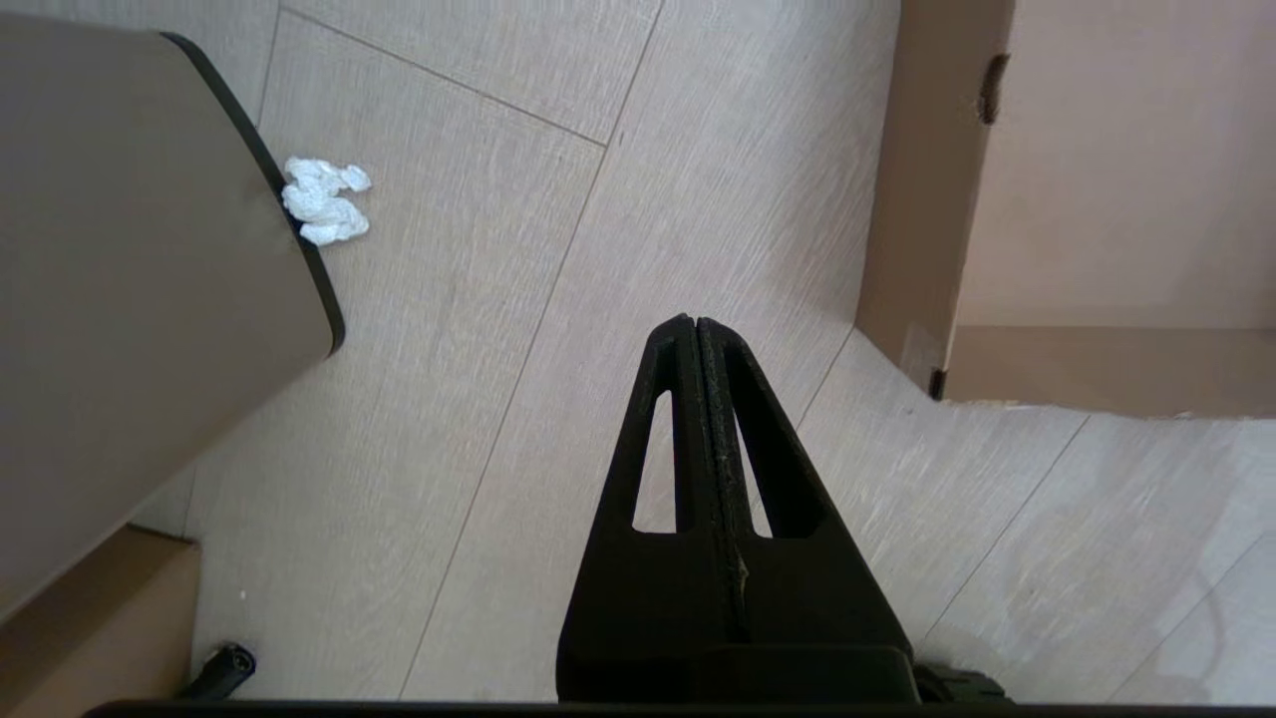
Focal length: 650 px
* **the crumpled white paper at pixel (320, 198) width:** 4 centimetres
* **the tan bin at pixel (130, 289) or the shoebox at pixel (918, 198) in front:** the tan bin
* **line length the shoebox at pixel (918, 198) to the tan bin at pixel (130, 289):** 39 centimetres
